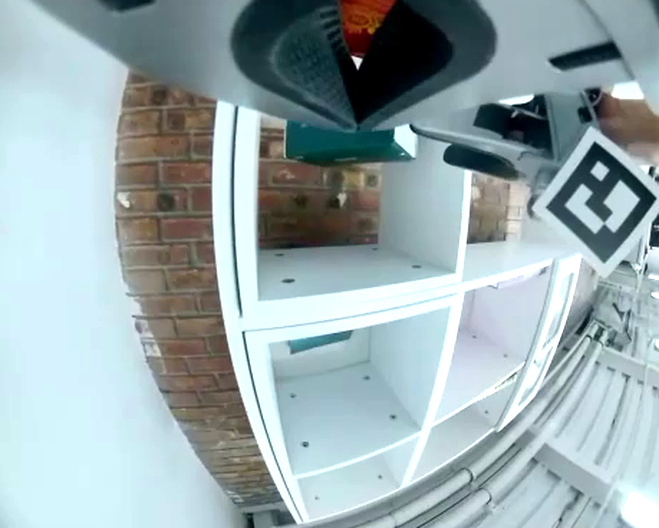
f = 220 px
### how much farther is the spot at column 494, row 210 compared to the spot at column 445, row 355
about 38.1 cm

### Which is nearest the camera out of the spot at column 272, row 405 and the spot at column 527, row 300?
the spot at column 272, row 405

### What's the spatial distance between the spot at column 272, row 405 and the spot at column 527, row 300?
about 67.5 cm

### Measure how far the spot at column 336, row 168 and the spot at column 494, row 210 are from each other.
about 67.1 cm

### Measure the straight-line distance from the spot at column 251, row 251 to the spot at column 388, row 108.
about 15.9 cm

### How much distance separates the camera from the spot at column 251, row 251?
about 19.1 cm

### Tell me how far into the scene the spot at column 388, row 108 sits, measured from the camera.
about 7.4 cm

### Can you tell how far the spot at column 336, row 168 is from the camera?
about 49.5 cm

